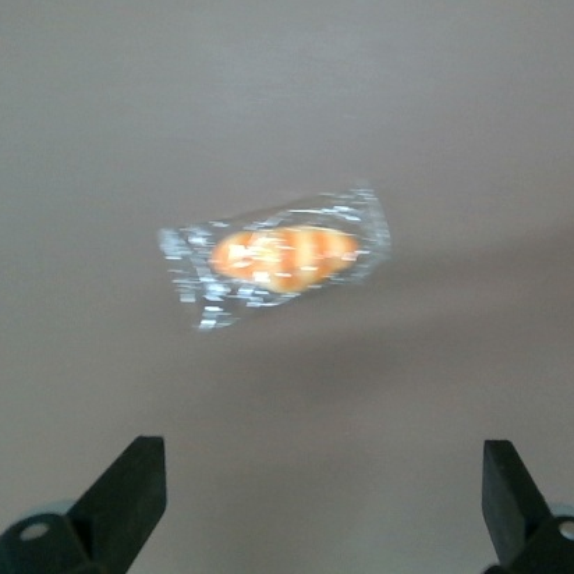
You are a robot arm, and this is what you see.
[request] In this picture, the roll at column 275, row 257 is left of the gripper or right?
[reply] left
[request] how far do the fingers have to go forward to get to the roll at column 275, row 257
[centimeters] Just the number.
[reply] 32.2
